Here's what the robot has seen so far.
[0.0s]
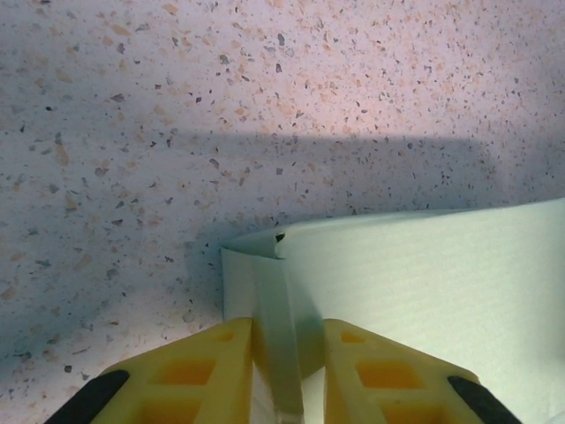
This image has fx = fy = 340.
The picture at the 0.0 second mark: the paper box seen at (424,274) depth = 0.111 m
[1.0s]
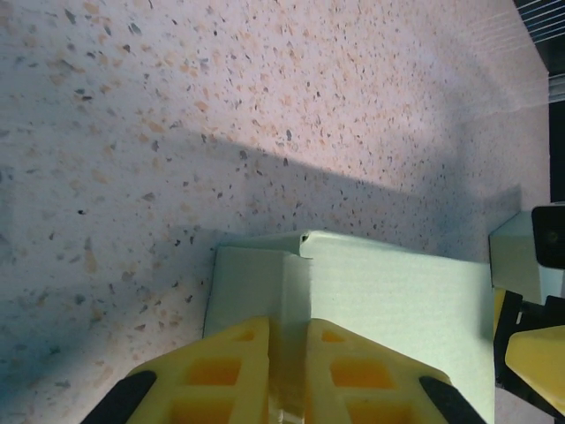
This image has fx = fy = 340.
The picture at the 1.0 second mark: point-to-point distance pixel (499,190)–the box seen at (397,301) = 0.325 m
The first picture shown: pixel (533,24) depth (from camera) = 0.228 m
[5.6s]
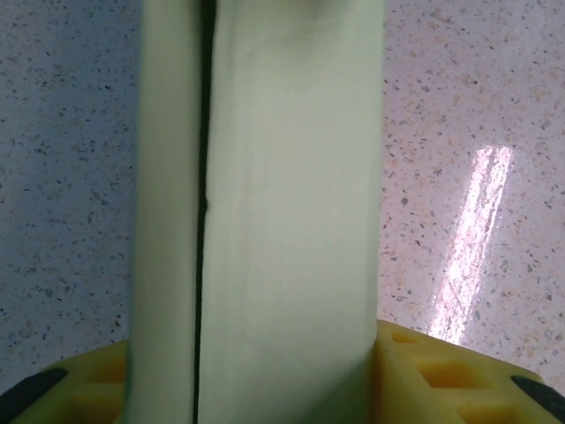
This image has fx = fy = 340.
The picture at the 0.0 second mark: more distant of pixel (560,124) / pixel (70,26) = pixel (560,124)
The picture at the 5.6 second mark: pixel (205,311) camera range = 0.062 m
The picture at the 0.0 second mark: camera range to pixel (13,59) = 0.094 m
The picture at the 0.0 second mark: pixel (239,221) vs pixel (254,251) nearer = pixel (254,251)
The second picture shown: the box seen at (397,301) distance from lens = 0.124 m
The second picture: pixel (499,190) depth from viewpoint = 0.376 m
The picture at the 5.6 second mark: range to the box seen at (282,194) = 0.065 m
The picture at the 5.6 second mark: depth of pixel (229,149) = 0.063 m
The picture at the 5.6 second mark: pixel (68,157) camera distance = 0.182 m
